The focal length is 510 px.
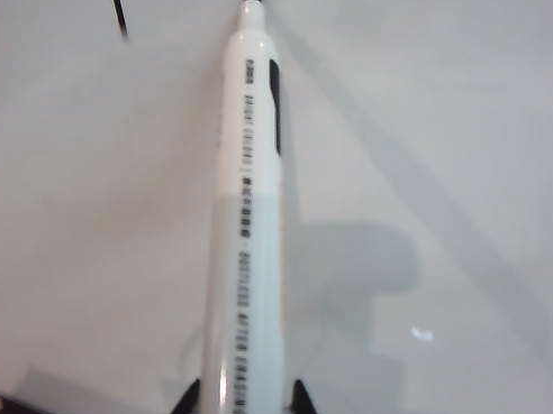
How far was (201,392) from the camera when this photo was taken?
9.2cm

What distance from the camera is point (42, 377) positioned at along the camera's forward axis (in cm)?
42.8

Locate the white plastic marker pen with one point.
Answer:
(248, 208)

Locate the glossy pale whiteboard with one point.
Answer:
(471,94)

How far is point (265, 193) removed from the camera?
10.8 centimetres

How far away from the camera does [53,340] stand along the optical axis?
0.388m

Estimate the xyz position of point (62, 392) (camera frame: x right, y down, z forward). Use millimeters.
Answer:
(-174, 151, 430)

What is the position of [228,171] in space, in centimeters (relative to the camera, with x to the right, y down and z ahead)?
(-1.0, -0.8, 10.8)

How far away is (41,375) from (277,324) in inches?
15.57

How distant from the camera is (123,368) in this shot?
14.60 inches

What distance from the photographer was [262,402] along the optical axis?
0.289ft

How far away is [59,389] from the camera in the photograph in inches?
16.92

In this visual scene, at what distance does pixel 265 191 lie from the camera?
0.355ft
